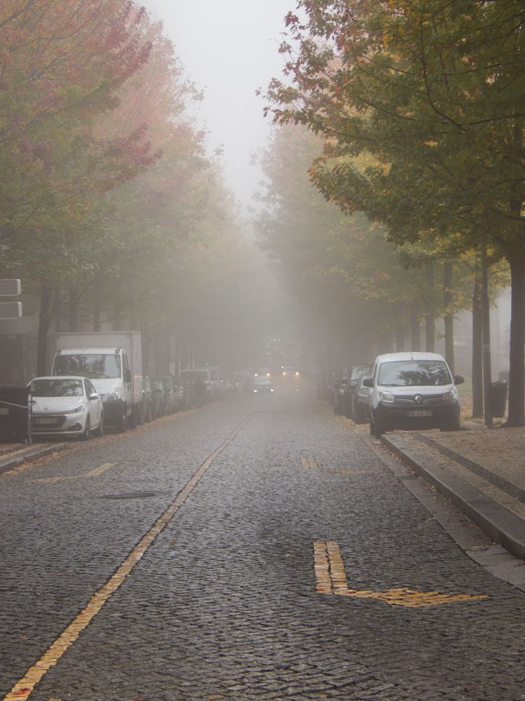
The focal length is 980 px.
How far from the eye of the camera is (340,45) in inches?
697

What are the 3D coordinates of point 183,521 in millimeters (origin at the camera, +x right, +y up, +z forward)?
(-837, -1818, 10461)

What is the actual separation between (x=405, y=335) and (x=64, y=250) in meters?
24.6

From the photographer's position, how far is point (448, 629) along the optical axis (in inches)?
234

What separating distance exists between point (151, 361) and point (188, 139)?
124ft

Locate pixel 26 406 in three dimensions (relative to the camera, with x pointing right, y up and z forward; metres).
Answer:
(-5.24, -1.25, 21.83)

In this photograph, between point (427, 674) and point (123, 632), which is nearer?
point (427, 674)

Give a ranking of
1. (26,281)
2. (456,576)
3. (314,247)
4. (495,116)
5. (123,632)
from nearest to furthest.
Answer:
(123,632)
(456,576)
(495,116)
(26,281)
(314,247)

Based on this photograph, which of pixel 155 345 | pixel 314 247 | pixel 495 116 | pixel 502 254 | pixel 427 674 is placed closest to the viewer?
pixel 427 674

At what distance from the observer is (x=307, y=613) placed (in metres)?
6.40

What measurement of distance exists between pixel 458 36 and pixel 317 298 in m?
36.5

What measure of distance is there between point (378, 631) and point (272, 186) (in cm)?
4881

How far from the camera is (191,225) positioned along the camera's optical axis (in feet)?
138

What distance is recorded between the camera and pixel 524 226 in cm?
1884

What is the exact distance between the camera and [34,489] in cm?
1401

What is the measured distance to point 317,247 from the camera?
4259 centimetres

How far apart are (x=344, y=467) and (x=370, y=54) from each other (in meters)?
9.90

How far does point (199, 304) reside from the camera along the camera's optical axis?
2379 inches

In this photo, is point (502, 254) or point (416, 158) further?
point (502, 254)

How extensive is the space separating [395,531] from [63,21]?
16210 millimetres

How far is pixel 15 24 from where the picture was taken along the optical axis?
67.3ft

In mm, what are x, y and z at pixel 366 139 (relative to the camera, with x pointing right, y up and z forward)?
(1656, 3363, 15688)

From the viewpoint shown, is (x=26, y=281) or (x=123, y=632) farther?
(x=26, y=281)
